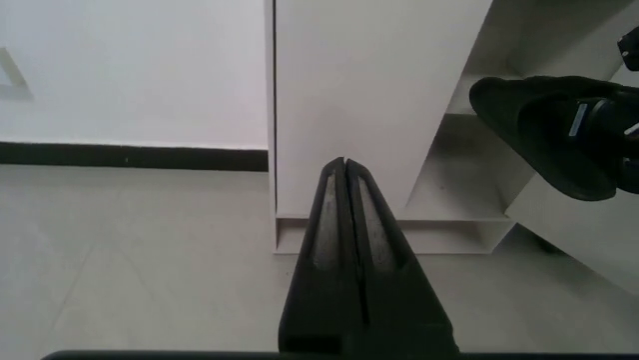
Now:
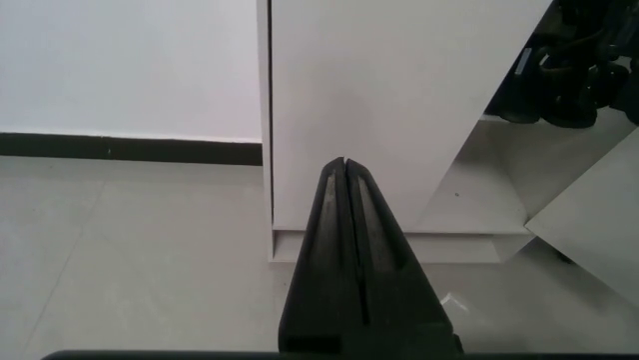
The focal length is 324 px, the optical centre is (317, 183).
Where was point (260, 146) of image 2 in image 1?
[265, 152]
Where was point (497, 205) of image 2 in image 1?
[478, 195]
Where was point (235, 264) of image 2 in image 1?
[242, 256]
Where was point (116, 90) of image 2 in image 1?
[137, 103]
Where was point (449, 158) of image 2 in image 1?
[427, 144]
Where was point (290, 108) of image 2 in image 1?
[291, 101]
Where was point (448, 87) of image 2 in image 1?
[419, 80]
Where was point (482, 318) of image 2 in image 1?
[472, 301]
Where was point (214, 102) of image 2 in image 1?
[222, 112]
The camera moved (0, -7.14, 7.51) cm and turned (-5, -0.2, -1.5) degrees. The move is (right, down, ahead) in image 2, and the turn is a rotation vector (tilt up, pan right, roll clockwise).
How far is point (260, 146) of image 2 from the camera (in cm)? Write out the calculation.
In image 1: (265, 152)
Lens distortion: small
With the camera's turn undone = (265, 152) rotated by (5, 0.2, 1.5) degrees = (267, 122)
Disparity in y = 122 - 146 = -24 px
Pixels from centre = 122 - 183 = -61 px
Depth = (focal length * move down - pixels from centre * move ahead) / disparity = (324 * (-7.14) - (-61) * 7.51) / (-24) = (-2313.36 - (-458.11)) / (-24) = -1855.25 / (-24) = 77.3 cm
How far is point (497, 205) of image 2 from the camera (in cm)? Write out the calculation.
In image 1: (478, 195)
Lens distortion: small
With the camera's turn undone = (478, 195) rotated by (5, 0.2, 1.5) degrees = (479, 171)
Disparity in y = 171 - 205 = -34 px
Pixels from centre = 171 - 183 = -12 px
Depth = (focal length * move down - pixels from centre * move ahead) / disparity = (324 * (-7.14) - (-12) * 7.51) / (-34) = (-2313.36 - (-90.12)) / (-34) = -2223.24 / (-34) = 65.4 cm
